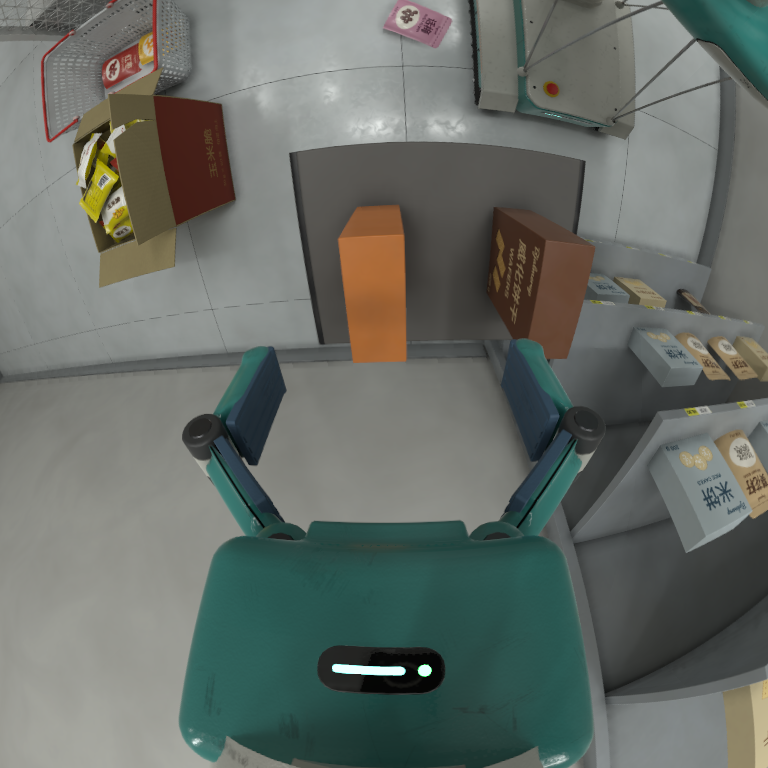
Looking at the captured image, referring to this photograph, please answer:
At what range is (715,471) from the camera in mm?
314

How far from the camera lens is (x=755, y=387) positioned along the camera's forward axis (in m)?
0.675

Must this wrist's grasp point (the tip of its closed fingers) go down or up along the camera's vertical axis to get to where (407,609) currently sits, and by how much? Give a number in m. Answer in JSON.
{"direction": "down", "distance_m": 0.044}

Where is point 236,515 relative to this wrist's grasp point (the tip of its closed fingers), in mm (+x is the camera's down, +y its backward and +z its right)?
(45, 56, -45)

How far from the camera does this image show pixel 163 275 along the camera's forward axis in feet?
3.556

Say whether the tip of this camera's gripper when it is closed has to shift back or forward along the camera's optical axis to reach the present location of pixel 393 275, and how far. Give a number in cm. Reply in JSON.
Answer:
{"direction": "forward", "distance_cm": 13.7}

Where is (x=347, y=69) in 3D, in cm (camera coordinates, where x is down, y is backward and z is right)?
(-93.7, -65.5, -10.9)

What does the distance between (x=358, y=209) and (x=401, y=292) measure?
0.163 m

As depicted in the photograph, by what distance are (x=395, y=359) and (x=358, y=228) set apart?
5.27 inches

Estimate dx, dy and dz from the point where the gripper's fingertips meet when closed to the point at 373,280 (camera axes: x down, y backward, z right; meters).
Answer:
(-0.082, -0.141, -0.013)

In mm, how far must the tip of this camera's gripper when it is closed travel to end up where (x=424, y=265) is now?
341

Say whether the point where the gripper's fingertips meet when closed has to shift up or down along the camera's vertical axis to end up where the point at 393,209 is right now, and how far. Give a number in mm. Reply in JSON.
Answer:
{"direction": "up", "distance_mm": 198}

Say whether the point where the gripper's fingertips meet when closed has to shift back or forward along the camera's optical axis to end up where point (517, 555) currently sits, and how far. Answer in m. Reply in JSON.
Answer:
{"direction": "back", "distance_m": 0.087}

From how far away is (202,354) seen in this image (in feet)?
4.397

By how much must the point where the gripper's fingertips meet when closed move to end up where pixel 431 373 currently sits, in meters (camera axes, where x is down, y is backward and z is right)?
(-0.029, -1.025, 0.166)

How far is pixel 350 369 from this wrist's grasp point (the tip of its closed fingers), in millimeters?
1075

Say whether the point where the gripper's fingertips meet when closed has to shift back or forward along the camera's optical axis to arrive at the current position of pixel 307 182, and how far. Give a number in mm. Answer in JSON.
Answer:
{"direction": "forward", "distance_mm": 224}

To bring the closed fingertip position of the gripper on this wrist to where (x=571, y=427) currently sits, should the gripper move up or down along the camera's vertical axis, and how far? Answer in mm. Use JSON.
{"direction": "down", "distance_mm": 21}

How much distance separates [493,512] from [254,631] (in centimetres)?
79.7

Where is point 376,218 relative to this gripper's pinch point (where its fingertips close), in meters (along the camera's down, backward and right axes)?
(-0.163, -0.174, -0.011)
